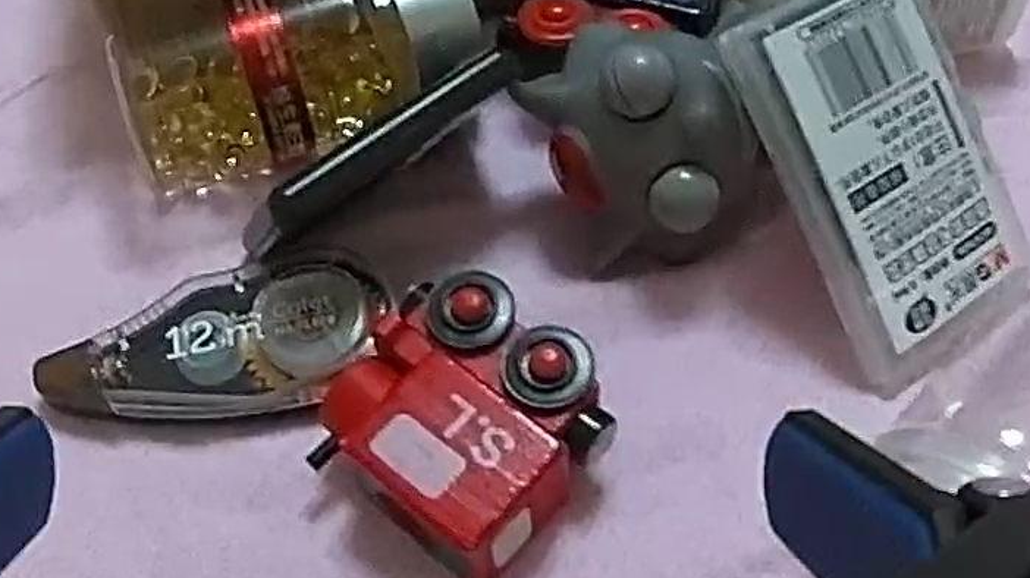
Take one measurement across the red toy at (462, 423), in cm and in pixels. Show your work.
Physical size ≈ 4.7 cm
Endpoints: (392, 516), (535, 327)
Apparent size = √((535 - 392)² + (516 - 327)²) = 237 px
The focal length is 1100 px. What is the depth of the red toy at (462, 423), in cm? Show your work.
Depth = focal length · physical size / apparent size = 1100 · 4.7 / 237 = 21.8 cm
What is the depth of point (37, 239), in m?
0.280
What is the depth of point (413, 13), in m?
0.269
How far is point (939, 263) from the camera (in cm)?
22.6
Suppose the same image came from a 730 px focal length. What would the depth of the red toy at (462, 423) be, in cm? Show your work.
Depth = focal length · physical size / apparent size = 730 · 4.7 / 237 = 14.5 cm
